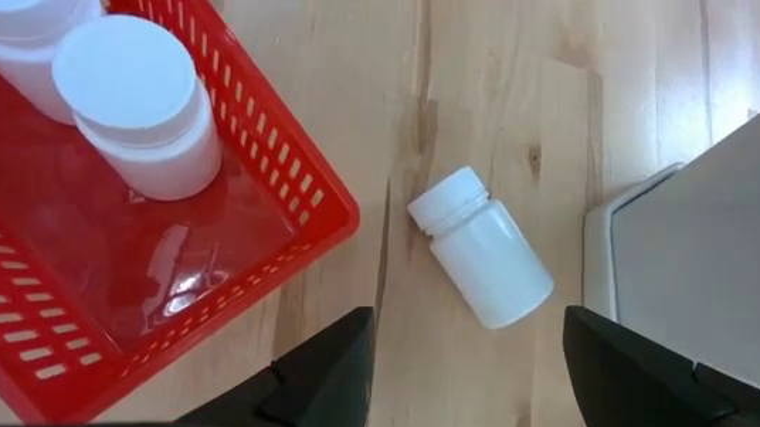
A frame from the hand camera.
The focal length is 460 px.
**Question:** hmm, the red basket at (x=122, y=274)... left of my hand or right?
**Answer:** Left for the red basket at (x=122, y=274).

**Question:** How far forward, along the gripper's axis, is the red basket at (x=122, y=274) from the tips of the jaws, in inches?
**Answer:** 2.9 inches.

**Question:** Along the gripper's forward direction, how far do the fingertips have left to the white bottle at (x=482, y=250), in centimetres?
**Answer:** Around 9.5 centimetres forward.

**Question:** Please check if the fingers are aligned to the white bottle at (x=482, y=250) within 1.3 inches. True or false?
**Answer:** true

